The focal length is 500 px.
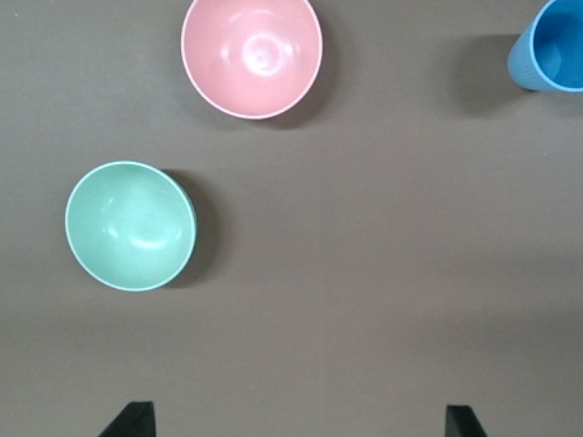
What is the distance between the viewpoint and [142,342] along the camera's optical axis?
0.598 m

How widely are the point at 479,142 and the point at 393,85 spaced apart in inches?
4.30

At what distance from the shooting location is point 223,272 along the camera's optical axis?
573mm

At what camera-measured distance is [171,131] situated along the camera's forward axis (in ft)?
1.830

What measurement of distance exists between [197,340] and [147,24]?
0.355 m

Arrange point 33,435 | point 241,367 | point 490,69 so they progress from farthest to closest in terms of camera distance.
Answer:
point 33,435 > point 241,367 > point 490,69

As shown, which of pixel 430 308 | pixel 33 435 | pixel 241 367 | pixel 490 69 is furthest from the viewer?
pixel 33 435

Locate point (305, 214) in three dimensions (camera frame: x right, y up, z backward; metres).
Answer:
(0.017, 0.004, -0.550)

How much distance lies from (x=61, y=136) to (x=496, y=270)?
0.507m

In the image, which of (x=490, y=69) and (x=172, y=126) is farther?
(x=172, y=126)

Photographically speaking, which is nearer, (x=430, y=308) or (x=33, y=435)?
(x=430, y=308)

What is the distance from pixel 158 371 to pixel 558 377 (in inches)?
18.54

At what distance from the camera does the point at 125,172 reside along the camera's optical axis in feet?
1.758

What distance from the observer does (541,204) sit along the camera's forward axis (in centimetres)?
51.4

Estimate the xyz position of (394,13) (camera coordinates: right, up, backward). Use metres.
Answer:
(0.107, 0.212, -0.508)

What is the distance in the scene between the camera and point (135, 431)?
13.8 centimetres

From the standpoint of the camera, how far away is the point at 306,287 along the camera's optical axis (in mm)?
562

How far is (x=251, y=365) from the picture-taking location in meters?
0.583

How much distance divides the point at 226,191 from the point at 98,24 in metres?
0.221

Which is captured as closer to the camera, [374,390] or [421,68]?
[421,68]

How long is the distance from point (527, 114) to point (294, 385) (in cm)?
40.2

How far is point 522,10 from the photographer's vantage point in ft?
1.611

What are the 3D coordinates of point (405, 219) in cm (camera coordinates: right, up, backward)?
(12.5, -0.2, -53.6)
